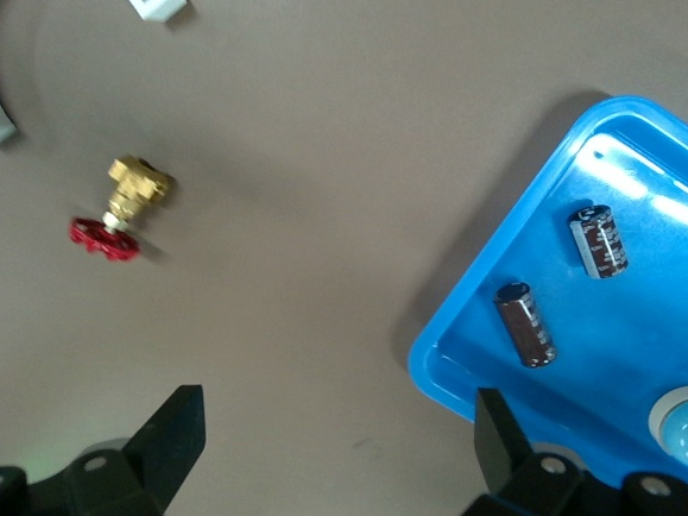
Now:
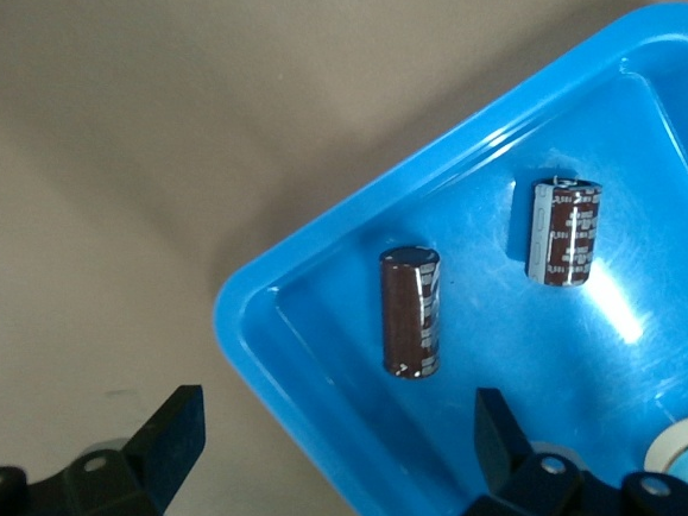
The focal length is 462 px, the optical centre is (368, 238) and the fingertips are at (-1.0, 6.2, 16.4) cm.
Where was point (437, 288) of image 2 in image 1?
[536, 304]
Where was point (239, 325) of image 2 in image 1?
[427, 373]
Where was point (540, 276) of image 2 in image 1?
[596, 274]
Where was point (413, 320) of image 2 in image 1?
[530, 331]
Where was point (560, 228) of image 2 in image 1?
[595, 244]
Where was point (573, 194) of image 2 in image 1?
[594, 223]
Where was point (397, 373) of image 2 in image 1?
[533, 365]
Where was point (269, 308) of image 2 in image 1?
[437, 356]
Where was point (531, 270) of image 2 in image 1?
[589, 272]
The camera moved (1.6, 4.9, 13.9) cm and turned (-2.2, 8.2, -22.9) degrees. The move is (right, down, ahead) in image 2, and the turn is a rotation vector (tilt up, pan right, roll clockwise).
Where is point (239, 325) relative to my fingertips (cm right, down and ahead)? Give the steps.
In image 1: (427, 373)
Lens distortion: small
With the camera's turn undone = (427, 373) rotated by (2.2, -8.2, 22.9) degrees = (309, 354)
Parallax in x = 309 − 239 = 70 px
Pixels from centre = 309 − 368 = -59 px
Depth = (focal length × move right − pixels from centre × move ahead) / parallax = (462 × 1.6 − (-59) × 13.9) / 70 = (739.2 − (-820.1)) / 70 = 1559.3 / 70 = 22.3 cm
Right of the camera = (x − centre x) × depth / focal length = (239 − 368) × 22.3 / 462 = -6.2 cm
Down from the camera = (y − centre y) × depth / focal length = (325 − 238) × 22.3 / 462 = 4.2 cm
From the fingertips = (right, down, depth) − fingertips = (-6.2, 4.2, 22.3) − (-1.0, 6.2, 16.4) = (-5.2, -2.0, 5.9) cm
If I closed now, would that point be between the fingertips? no
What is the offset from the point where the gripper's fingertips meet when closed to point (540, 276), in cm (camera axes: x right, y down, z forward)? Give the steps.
In image 1: (596, 274)
Lens distortion: small
With the camera's turn undone = (596, 274) rotated by (2.2, -8.2, 22.9) degrees = (493, 323)
Parallax in x = 493 − 540 = -47 px
Pixels from centre = 493 − 368 = 125 px
Depth = (focal length × move right − pixels from centre × move ahead) / parallax = (462 × 1.6 − 125 × 13.9) / (-47) = (739.2 − 1737.5) / (-47) = -998.3 / (-47) = 21.2 cm
Right of the camera = (x − centre x) × depth / focal length = (540 − 368) × 21.2 / 462 = 7.9 cm
Down from the camera = (y − centre y) × depth / focal length = (276 − 238) × 21.2 / 462 = 1.7 cm
From the fingertips = (right, down, depth) − fingertips = (7.9, 1.7, 21.2) − (-1.0, 6.2, 16.4) = (8.9, -4.5, 4.8) cm
If I closed now, would that point be between the fingertips? no
